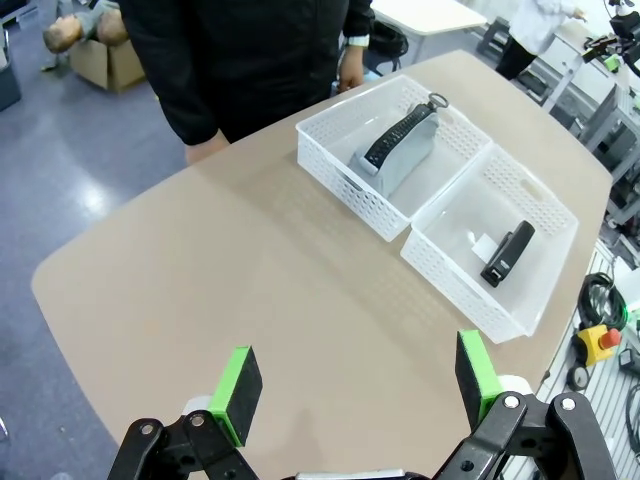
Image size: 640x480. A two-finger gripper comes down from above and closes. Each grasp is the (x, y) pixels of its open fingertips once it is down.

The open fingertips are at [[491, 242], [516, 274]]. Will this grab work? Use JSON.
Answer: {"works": true}

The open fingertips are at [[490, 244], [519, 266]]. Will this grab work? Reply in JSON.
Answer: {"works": true}

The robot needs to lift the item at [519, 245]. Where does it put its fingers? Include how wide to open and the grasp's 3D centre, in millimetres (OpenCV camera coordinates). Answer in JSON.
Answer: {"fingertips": [[495, 239], [519, 263]], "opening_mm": 57, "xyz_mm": [295, 9, 524]}

